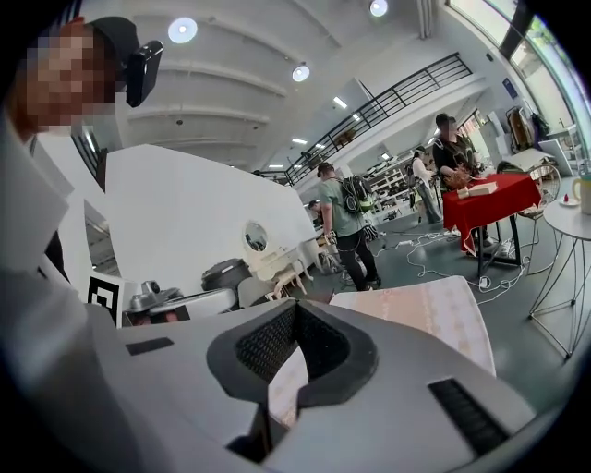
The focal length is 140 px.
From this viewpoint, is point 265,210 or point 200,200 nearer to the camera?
point 200,200

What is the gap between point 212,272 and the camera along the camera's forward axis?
138.3cm

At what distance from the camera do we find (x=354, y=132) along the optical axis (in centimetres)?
395.1

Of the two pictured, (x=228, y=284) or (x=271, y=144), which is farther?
(x=271, y=144)

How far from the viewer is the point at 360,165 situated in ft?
15.238

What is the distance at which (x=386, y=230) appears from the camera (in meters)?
3.352

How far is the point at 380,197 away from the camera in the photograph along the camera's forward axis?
155.51 inches

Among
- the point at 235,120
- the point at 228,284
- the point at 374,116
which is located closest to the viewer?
the point at 228,284

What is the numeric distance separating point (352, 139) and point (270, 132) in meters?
3.771

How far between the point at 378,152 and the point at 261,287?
17.562 feet

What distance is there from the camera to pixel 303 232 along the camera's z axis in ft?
11.273

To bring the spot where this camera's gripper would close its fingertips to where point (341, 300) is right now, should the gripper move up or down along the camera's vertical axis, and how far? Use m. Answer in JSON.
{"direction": "down", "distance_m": 0.285}

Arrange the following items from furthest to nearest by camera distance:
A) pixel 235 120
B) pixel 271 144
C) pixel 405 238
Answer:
pixel 271 144 → pixel 235 120 → pixel 405 238

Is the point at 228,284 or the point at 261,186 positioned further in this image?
the point at 261,186

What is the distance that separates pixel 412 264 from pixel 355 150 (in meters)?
3.785

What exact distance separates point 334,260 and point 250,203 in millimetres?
2014

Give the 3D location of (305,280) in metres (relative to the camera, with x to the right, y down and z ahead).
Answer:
(0.171, 0.967, 2.809)

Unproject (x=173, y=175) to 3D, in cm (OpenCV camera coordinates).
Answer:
(-212.4, -101.0, 182.5)

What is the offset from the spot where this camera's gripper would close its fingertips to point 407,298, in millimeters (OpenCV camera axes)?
(429, 195, 316)

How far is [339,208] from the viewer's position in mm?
1454

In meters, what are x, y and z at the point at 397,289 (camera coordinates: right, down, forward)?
(0.432, 0.240, 0.501)

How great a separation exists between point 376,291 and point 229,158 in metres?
7.918

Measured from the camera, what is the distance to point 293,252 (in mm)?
2669

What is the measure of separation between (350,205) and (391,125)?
12.085 ft

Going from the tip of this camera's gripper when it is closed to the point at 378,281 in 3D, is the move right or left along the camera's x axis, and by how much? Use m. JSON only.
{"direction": "right", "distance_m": 1.029}

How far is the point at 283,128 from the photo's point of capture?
5.300m

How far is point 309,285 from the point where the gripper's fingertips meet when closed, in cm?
258.0
